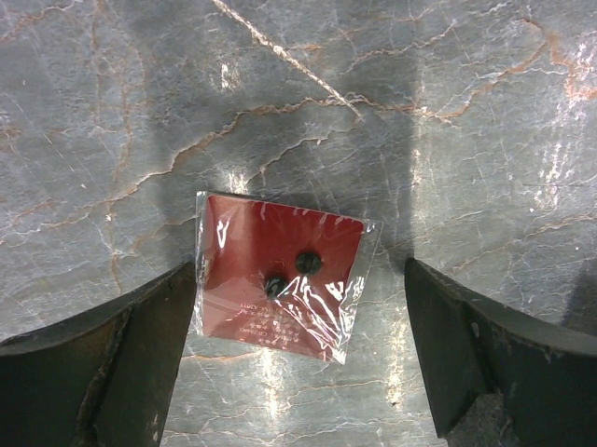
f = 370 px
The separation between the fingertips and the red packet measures 0.9 centimeters.
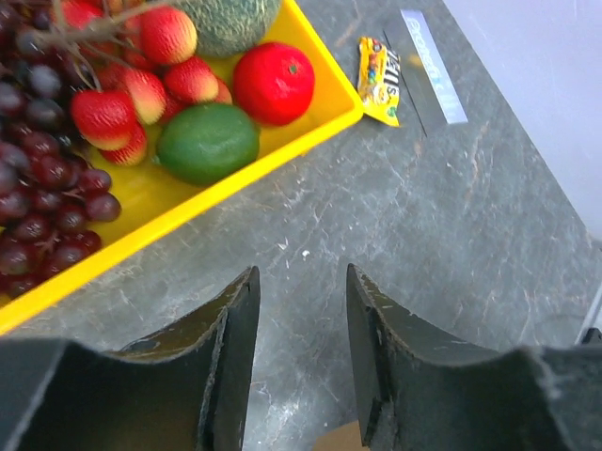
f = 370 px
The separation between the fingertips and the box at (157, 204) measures 19.9 centimeters.
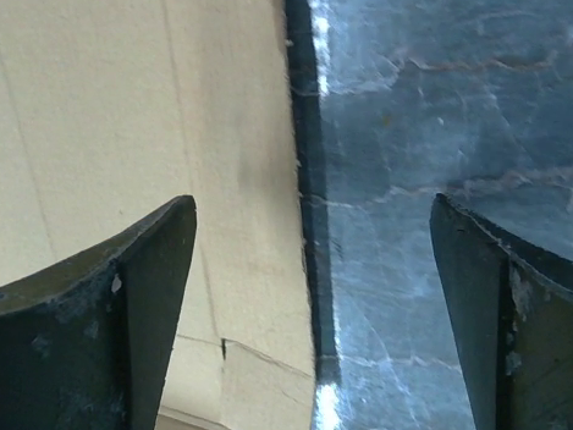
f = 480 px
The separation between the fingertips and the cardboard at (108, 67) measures 9.8 centimeters.
